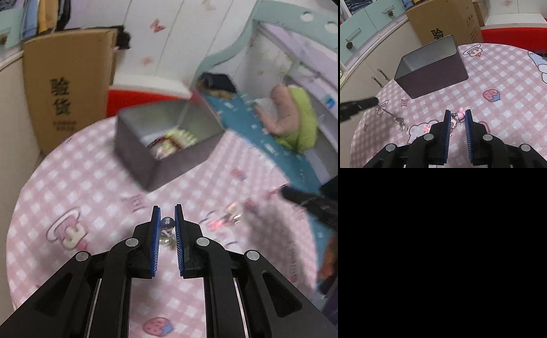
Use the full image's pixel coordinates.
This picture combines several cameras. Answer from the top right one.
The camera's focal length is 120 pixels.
What distance is the pink bear keychain at (459, 115) from the camera at, in inches? A rough figure will do. Return JSON.
=> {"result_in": 5}
Please estimate how far the pink bear keychain at (459, 115) lies from the spot at pixel (372, 24). (in inches) A rough figure will do. Return JSON.
=> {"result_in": 39}
Which of these two is further from the camera: the spot at pixel (465, 46), the red bench at (518, 33)? Return JSON.
=> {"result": "red bench at (518, 33)"}
How far away from the viewer does the spot at pixel (519, 134) sit, in inches? A rough figure will do. Return JSON.
=> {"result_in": 6}
In three-dimensional space, how far apart are the spot at pixel (519, 134) and the red bench at (518, 33), in inches? A rough figure will do. Return JSON.
=> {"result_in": 44}
Quick one: depth of the spot at pixel (421, 87), in inches? A rough figure will do. Return JSON.
=> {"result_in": 10}
What's the depth of the spot at pixel (537, 98) in this frame, in inches? A rough figure will do. Return JSON.
=> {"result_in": 6}
